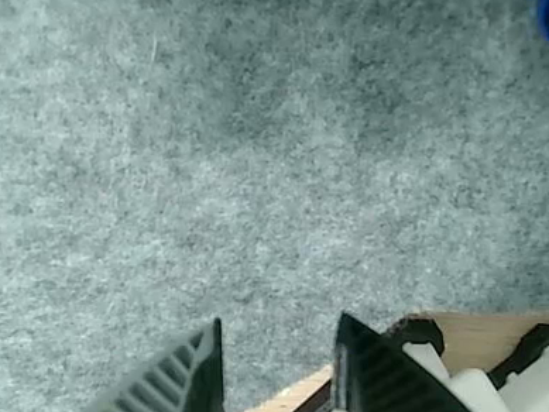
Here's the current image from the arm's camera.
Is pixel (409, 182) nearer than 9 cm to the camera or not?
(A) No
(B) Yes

A

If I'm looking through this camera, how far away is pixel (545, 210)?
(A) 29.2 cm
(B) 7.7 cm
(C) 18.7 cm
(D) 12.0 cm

C

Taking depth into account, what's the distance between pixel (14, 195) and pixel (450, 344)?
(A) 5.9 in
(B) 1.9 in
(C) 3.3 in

A

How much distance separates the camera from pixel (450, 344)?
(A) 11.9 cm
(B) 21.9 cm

B

